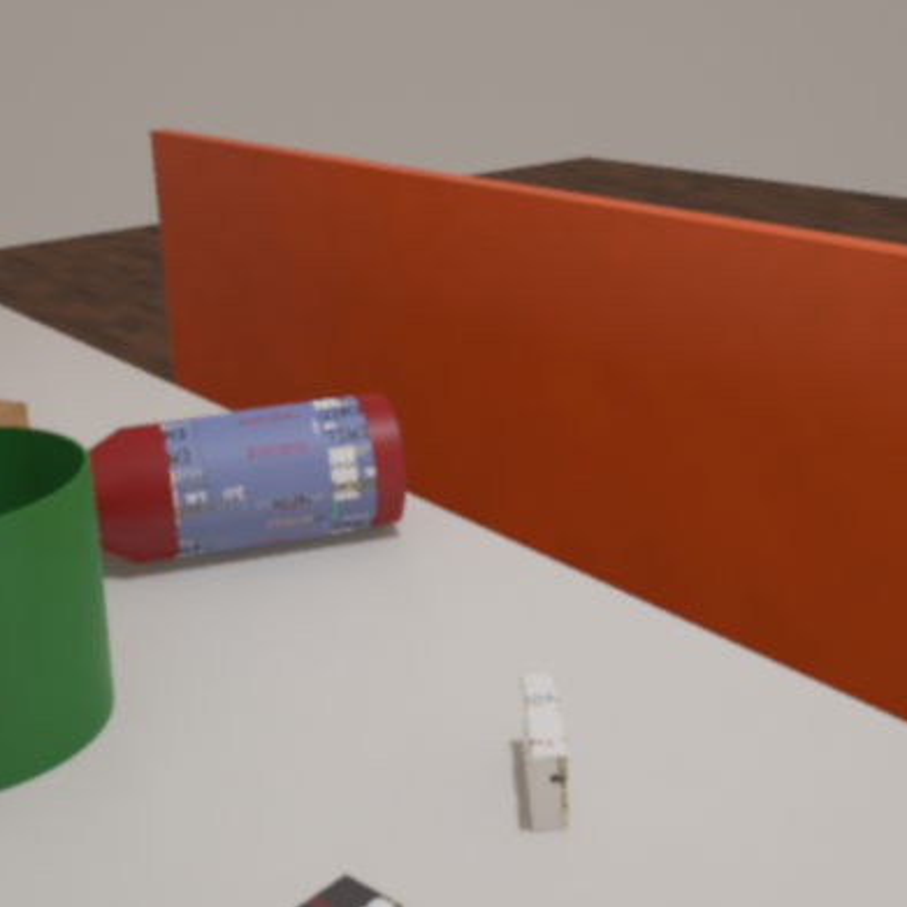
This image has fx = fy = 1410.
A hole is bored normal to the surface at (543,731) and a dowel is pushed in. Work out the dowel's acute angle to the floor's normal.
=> 1°.
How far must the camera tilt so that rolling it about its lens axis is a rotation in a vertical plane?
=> 20°.
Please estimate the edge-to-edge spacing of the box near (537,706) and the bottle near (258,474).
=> 19 cm.
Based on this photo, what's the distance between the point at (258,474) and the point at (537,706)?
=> 22 cm.
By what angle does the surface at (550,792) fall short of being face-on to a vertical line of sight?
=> 90°.
